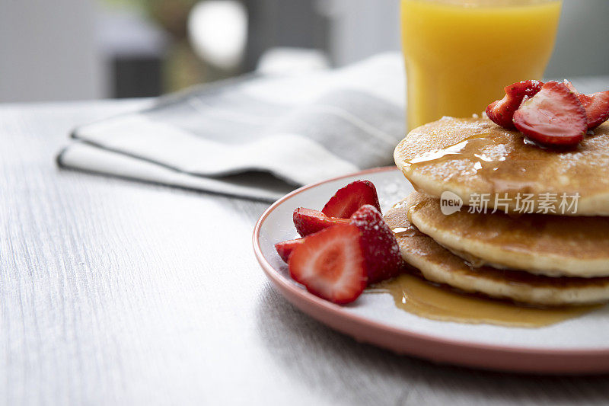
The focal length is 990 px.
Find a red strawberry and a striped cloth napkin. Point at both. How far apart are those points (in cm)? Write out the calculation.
Red strawberry: at (330, 264), depth ≈ 35.3 cm
Striped cloth napkin: at (255, 132), depth ≈ 60.1 cm
Difference in the image plane ≈ 7.6 cm
Depth difference = 60.1 − 35.3 = 24.8 cm
Distance = √(difference in the image plane² + depth difference²) = √(7.6² + 24.8²) = 25.9 cm
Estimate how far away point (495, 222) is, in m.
0.37
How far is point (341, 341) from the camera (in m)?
0.35
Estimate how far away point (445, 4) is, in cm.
51.9
